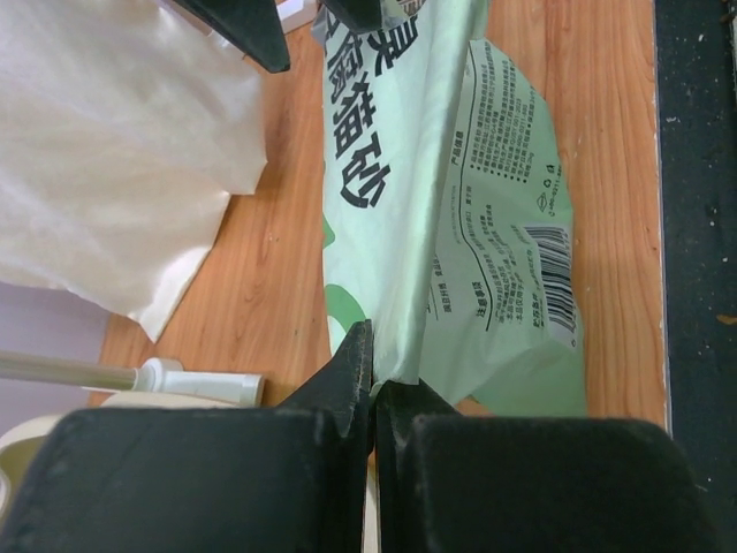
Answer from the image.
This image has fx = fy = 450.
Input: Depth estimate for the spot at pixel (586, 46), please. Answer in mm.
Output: ~311 millimetres.
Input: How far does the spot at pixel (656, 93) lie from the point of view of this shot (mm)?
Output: ~277 millimetres.
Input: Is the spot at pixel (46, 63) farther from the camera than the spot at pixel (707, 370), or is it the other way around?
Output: The spot at pixel (46, 63).
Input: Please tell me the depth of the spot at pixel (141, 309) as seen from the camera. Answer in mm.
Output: ~571 millimetres.
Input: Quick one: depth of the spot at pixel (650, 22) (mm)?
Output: ~288 millimetres.
